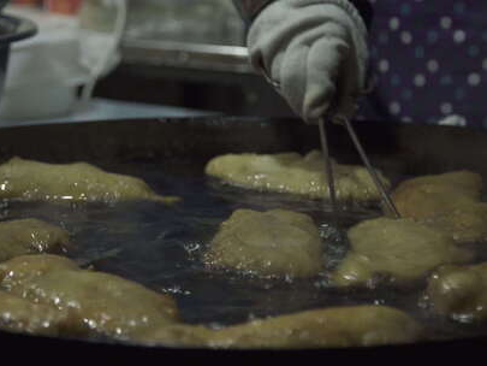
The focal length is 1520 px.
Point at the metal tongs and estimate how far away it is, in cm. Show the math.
Pixel: (363, 158)
Opposite edges: (319, 119), (397, 218)
Size in pixels = sqrt((397 - 319)^2 + (218 - 119)^2) = 126 px
Real size: about 11.2 cm
Distance from the camera = focal length * real size / size in pixels = 1520 * 11.2 / 126 = 135.1 cm
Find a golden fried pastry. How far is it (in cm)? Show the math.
Pixel: (298, 330)
Opposite edges: (137, 340), (419, 325)
Size in pixels = sqrt((419 - 137)^2 + (340 - 325)^2) = 282 px
Real size: about 19.6 cm
Distance from the camera = focal length * real size / size in pixels = 1520 * 19.6 / 282 = 105.6 cm
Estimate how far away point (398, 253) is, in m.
1.22
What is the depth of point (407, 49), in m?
1.74
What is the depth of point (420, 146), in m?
1.51
